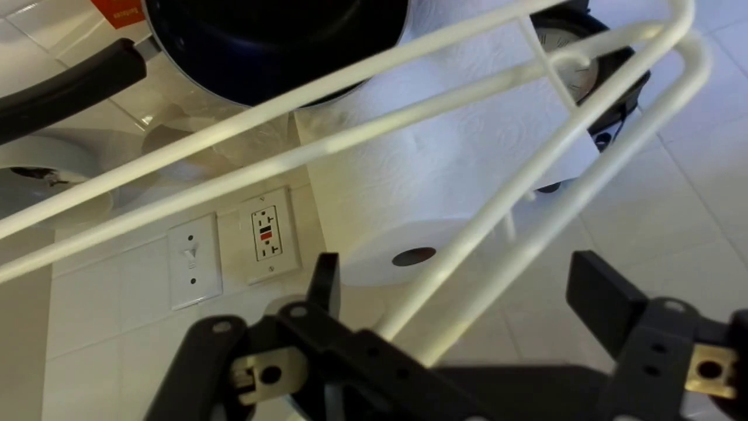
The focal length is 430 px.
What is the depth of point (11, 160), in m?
0.480
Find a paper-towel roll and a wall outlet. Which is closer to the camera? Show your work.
Paper-towel roll: at (401, 189), depth ≈ 35.1 cm
Wall outlet: at (266, 215), depth ≈ 54.9 cm
Comparison: 35.1 < 54.9
Closer: paper-towel roll
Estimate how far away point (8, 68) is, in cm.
43.8
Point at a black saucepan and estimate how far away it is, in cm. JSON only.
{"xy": [253, 47], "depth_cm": 40.4}
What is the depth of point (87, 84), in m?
0.297
